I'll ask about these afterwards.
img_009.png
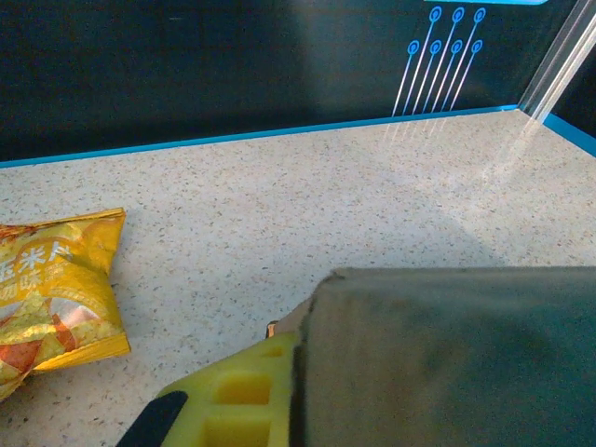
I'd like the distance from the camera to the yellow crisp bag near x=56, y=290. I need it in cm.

20.5 centimetres

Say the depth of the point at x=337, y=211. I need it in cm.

34.6 centimetres

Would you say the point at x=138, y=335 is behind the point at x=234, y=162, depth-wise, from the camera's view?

No

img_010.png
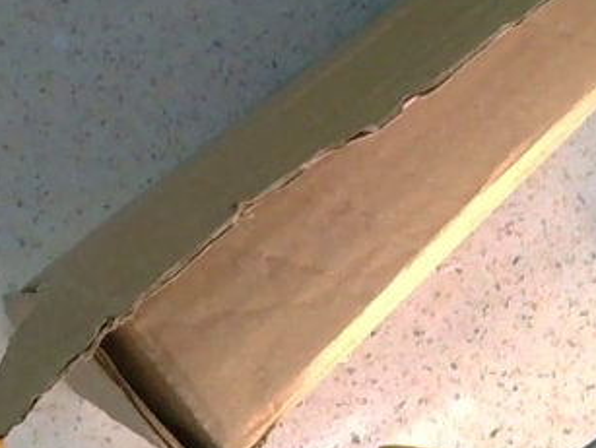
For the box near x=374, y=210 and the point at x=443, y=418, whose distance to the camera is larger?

The point at x=443, y=418

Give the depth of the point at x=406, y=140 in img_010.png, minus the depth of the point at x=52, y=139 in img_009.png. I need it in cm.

-18.1 centimetres

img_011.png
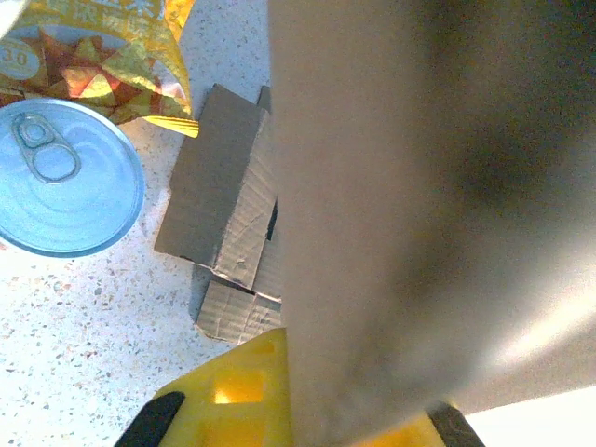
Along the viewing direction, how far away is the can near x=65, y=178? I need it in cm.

16.9 centimetres

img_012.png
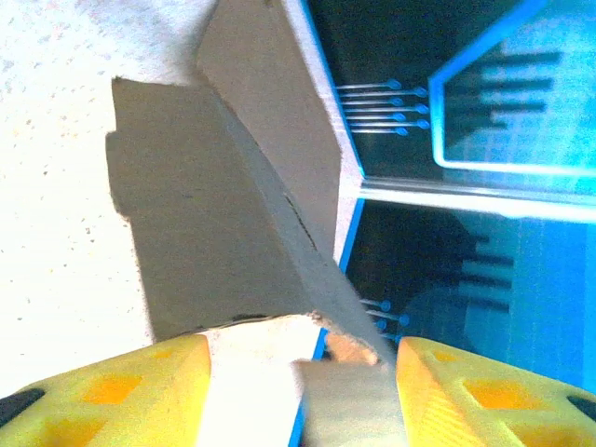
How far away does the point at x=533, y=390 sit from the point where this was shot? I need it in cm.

6.4 centimetres

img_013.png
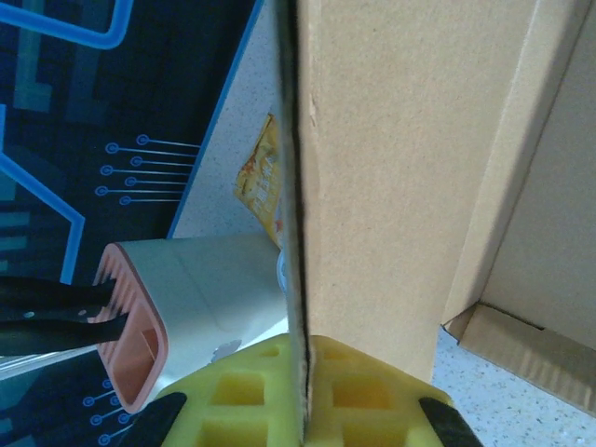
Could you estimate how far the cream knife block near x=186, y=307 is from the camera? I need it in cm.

31.8 centimetres

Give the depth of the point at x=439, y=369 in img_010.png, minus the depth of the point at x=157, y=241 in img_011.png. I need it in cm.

11.2 centimetres

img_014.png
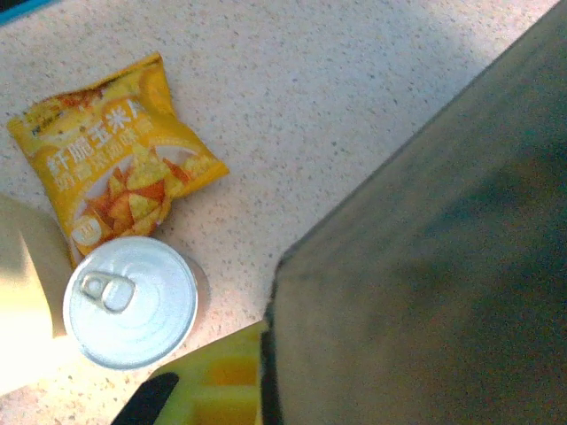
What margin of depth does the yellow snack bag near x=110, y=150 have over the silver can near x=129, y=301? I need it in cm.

5.1 centimetres

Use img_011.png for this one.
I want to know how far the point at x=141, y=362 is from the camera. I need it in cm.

25.0 centimetres

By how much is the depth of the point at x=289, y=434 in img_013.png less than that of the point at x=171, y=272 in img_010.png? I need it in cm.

6.8 centimetres

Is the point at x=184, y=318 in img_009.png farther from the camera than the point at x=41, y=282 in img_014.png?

Yes

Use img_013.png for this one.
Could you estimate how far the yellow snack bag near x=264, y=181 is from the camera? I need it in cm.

43.9 centimetres

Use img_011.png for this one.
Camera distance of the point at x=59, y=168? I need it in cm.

16.7 centimetres

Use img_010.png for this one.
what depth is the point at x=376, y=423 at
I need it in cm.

35.8 centimetres

